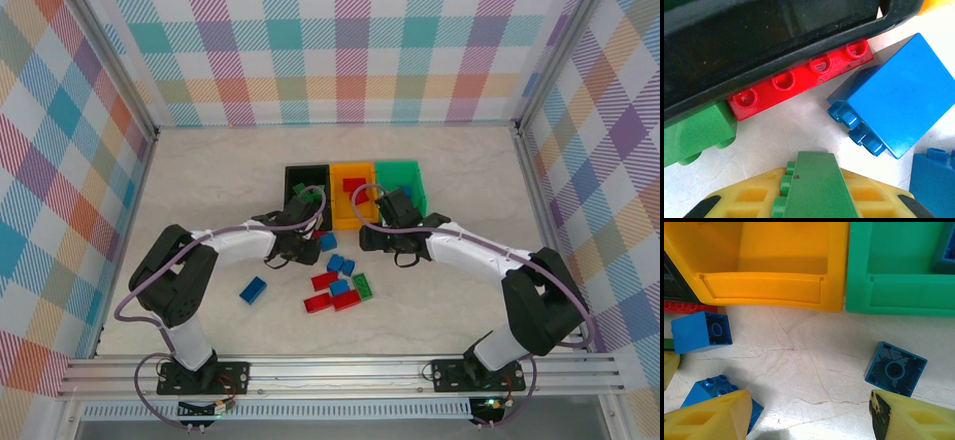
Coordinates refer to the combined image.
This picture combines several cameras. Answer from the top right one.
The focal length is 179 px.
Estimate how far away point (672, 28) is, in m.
0.04
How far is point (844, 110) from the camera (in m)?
0.07
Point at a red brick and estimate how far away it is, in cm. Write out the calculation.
Position in the image: (800, 84)
Edges: (731, 109), (870, 48)
Apparent size = sqrt((870 - 731)^2 + (109 - 48)^2) = 152 px
Real size: about 6.2 cm
Distance = focal length * real size / apparent size = 179 * 6.2 / 152 = 7.3 cm
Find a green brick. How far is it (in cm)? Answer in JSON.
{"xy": [816, 188], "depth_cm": 6.0}
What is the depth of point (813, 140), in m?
0.10
